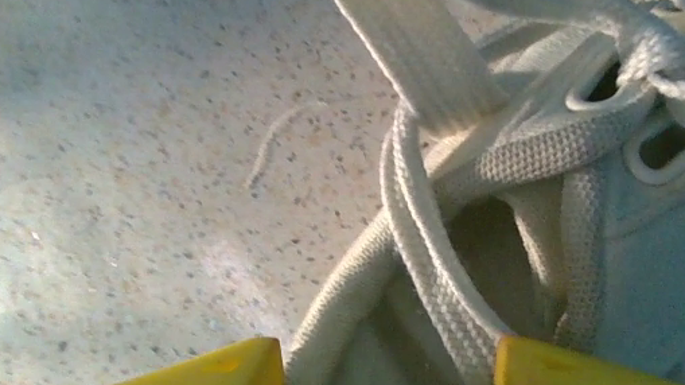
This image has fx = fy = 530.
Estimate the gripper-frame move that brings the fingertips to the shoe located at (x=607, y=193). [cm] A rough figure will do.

right 4, up 3, forward 1

